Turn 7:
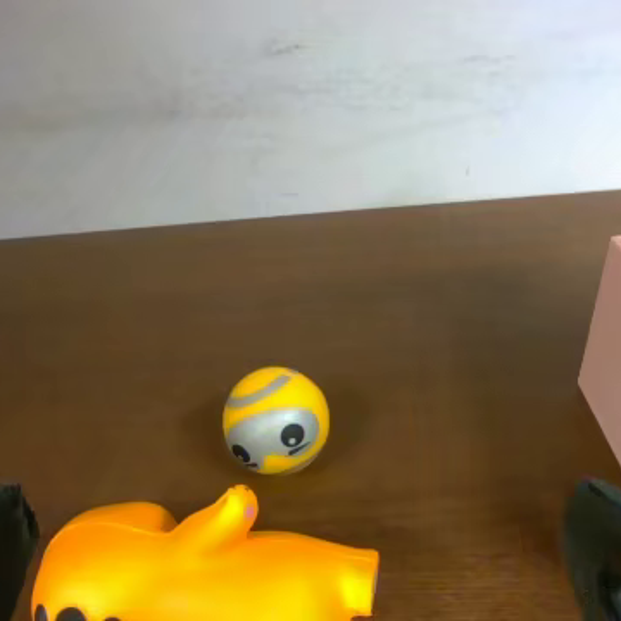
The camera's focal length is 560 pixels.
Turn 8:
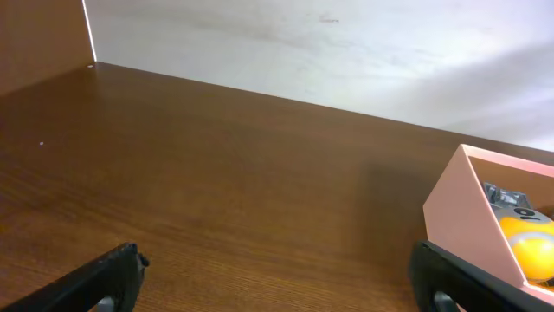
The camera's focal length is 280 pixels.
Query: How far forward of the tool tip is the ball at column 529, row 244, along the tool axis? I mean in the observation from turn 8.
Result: 9.8 cm.
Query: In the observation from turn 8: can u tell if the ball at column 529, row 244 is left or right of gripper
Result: Right.
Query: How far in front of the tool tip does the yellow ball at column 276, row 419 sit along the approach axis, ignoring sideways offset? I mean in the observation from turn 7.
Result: 16.8 cm.
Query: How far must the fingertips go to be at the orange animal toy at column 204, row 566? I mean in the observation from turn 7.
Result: 14.4 cm.
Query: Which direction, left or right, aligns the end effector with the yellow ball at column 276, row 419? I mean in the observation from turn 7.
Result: Left.
